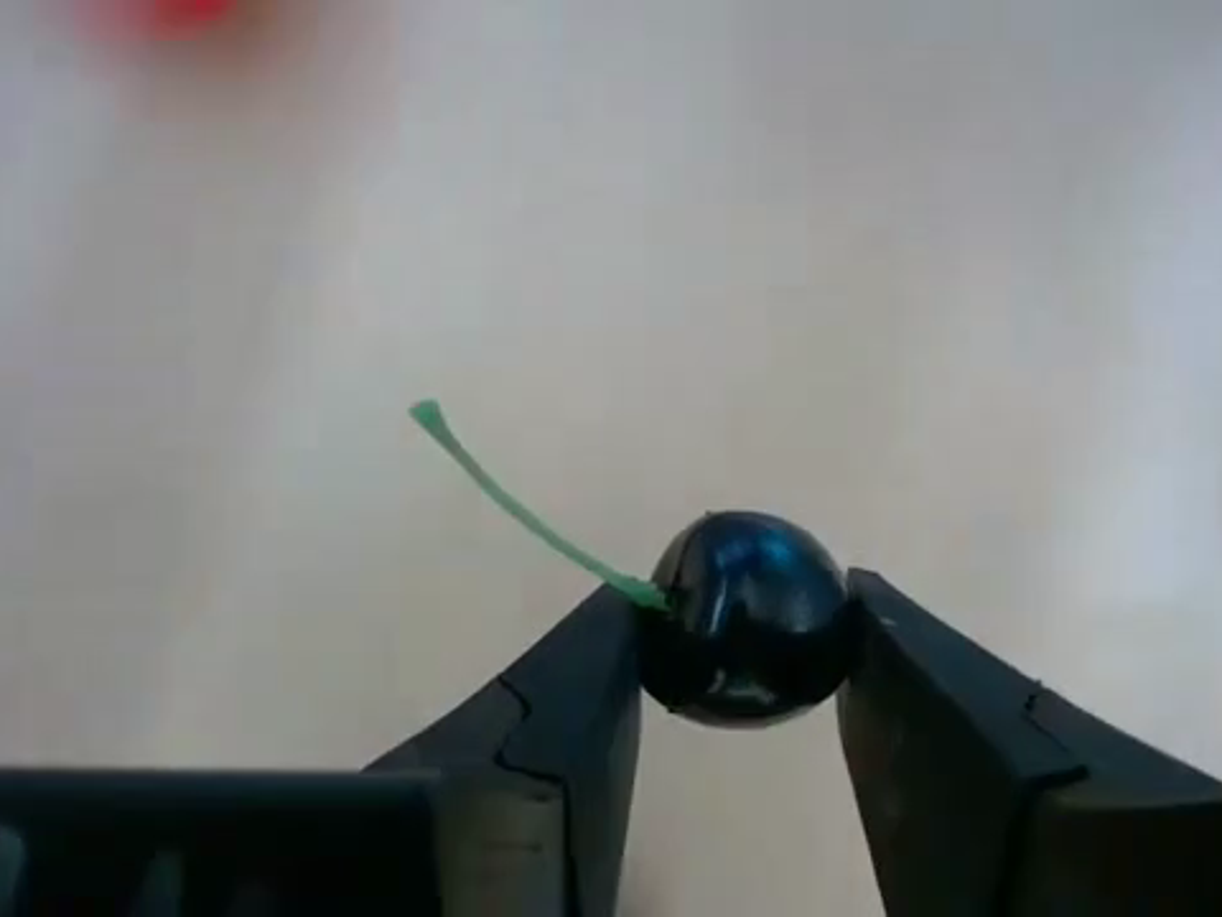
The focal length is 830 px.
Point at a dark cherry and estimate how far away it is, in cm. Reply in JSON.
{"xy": [749, 648], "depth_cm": 8.5}
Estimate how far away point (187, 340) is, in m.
0.161
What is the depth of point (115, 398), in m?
0.158
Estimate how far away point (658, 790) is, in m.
0.182
